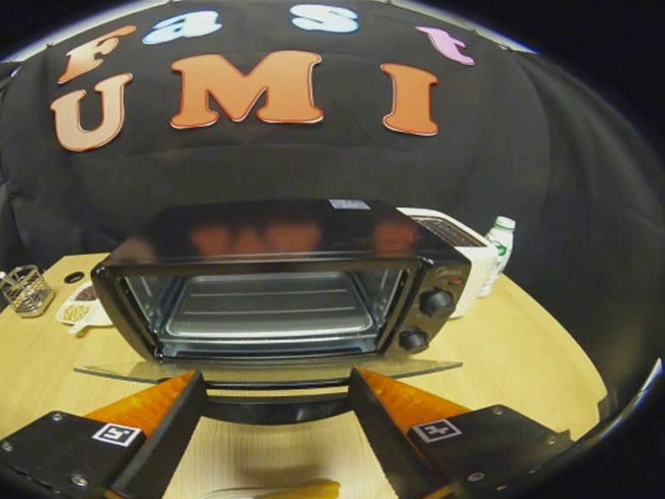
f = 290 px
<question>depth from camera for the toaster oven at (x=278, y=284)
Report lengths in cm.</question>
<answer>41.7</answer>
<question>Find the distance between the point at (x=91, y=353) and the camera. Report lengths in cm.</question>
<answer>27.7</answer>
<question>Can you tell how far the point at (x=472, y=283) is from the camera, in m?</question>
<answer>0.412</answer>
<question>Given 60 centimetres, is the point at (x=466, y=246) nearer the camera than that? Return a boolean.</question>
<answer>True</answer>
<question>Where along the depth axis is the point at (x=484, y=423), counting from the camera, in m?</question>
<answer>0.075</answer>
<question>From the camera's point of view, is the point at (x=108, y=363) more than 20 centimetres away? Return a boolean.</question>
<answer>True</answer>
